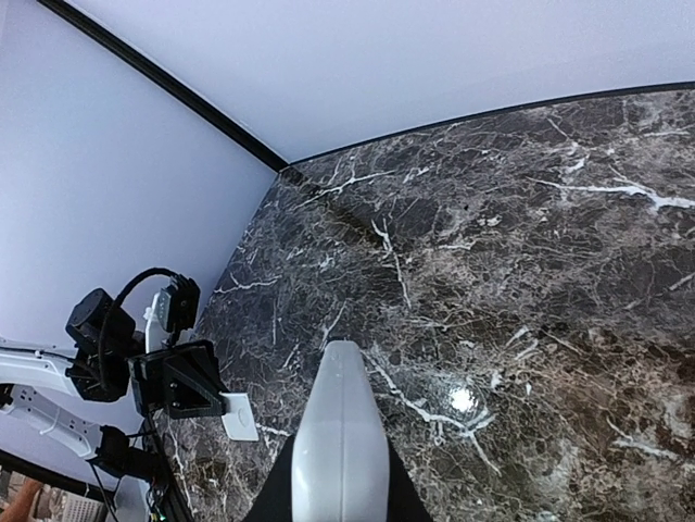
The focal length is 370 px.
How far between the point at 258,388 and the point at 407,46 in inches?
20.62

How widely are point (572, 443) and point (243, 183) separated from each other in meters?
0.89

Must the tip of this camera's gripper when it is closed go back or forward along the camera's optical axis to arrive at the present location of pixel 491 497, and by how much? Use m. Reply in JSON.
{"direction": "forward", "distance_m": 0.130}

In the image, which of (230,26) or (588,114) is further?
(230,26)

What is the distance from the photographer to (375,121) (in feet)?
2.07

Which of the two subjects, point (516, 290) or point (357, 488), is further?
point (516, 290)

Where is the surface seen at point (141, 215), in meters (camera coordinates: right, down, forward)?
(-0.453, -0.106, 0.779)

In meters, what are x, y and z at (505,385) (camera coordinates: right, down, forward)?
(0.135, 0.099, 0.268)

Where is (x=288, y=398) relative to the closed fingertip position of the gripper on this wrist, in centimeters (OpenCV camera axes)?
(-6.3, 12.3, 36.1)

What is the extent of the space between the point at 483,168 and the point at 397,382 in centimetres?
26.1

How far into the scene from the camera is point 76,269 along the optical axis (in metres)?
0.69

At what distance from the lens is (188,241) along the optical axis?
84.8 cm

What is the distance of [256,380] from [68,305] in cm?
51.3

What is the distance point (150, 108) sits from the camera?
2.522 ft

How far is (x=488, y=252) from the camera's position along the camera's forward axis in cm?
34.8

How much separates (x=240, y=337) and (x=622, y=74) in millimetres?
688

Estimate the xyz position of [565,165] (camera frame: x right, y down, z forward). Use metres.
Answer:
(0.231, -0.097, 0.320)

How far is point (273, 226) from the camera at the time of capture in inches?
30.19

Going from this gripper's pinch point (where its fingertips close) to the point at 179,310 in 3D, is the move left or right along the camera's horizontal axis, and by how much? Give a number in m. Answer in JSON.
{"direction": "left", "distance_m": 0.152}

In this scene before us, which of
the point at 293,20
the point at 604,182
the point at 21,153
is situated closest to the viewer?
the point at 604,182

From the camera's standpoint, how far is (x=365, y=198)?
560 mm

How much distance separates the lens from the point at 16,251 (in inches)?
23.88

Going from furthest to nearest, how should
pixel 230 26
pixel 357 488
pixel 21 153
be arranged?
1. pixel 21 153
2. pixel 230 26
3. pixel 357 488

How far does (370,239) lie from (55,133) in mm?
742

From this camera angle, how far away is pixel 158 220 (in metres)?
0.80

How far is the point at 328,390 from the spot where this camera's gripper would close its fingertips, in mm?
25

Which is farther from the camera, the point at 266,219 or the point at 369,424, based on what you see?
the point at 266,219
